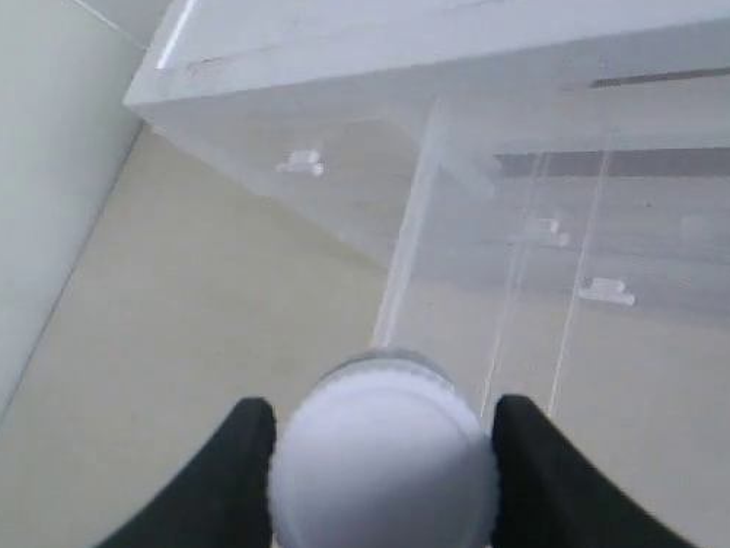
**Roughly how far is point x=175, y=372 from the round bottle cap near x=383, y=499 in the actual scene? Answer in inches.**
roughly 23.7 in

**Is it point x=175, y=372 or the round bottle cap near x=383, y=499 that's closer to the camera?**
Going with the round bottle cap near x=383, y=499.

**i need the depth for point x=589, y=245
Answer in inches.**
Approximately 13.2 in.

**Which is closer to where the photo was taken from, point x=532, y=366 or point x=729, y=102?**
The nearer one is point x=729, y=102.

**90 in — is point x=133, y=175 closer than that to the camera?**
yes

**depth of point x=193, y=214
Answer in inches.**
It's about 30.7 in away.

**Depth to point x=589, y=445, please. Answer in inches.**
Point x=589, y=445 sits about 15.0 in away.

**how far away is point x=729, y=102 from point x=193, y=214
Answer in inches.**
They're about 25.3 in apart.

